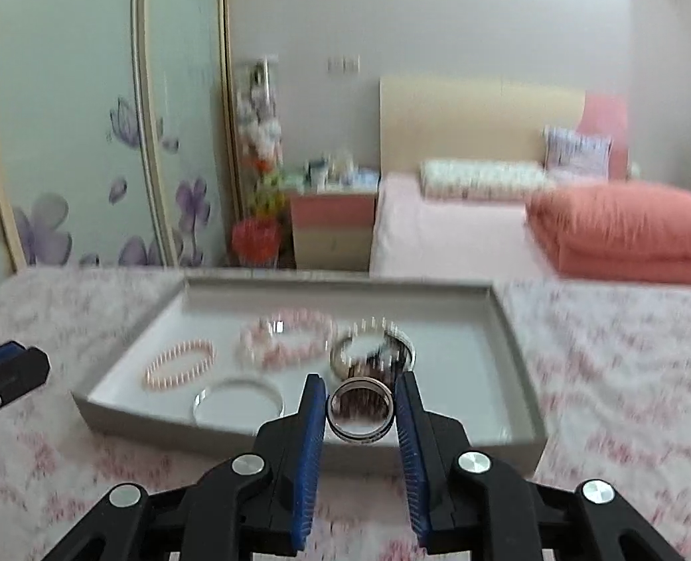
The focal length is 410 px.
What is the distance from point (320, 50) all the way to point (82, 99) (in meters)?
1.379

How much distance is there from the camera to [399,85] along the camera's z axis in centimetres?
200.3

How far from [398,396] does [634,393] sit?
27.7 cm

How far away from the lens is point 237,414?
0.282m

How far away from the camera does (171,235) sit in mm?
1674

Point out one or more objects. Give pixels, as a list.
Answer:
- dark metal ring [360, 408]

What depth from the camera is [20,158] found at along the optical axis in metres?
0.842

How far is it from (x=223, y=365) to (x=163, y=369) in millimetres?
55

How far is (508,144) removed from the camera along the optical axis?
2033mm

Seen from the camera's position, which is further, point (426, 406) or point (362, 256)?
point (362, 256)

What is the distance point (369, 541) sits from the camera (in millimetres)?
188

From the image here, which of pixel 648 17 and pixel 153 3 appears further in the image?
pixel 648 17

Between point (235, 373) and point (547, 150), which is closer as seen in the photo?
point (235, 373)

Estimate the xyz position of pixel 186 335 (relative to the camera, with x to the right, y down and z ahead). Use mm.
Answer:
(-155, 54, 376)

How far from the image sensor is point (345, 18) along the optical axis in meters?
1.920

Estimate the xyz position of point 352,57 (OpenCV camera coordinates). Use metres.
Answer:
(0.027, -1.226, 2.015)

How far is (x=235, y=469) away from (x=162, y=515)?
0.019m

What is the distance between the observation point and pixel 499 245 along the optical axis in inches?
52.58
